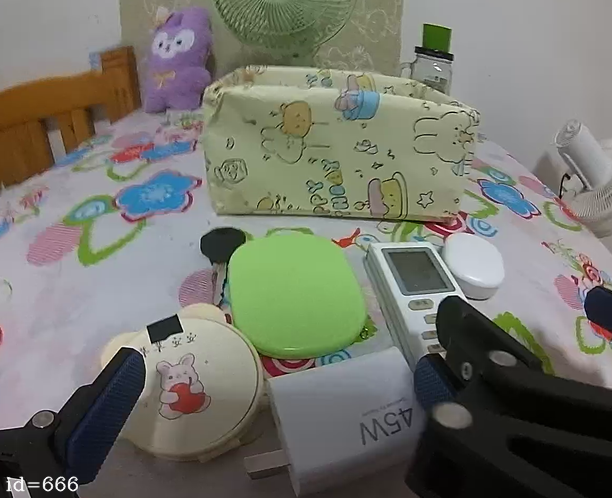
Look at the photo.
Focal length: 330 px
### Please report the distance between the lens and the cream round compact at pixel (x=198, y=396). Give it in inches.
Roughly 4.8 inches.

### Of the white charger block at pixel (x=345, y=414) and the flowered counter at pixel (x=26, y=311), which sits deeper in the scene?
The flowered counter.

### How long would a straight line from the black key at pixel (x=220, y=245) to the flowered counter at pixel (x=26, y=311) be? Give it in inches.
Roughly 5.8 inches.

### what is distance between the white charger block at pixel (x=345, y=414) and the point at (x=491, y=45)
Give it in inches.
Roughly 31.4 inches.

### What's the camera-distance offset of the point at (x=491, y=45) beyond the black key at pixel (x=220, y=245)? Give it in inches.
Roughly 12.9 inches.

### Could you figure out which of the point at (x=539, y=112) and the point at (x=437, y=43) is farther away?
The point at (x=539, y=112).

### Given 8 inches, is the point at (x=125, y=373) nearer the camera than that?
Yes.

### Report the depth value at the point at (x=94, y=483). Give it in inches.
Roughly 3.4 inches.

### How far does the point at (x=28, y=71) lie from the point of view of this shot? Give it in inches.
Roughly 19.9 inches.

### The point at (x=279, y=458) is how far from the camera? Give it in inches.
Roughly 3.8 inches.

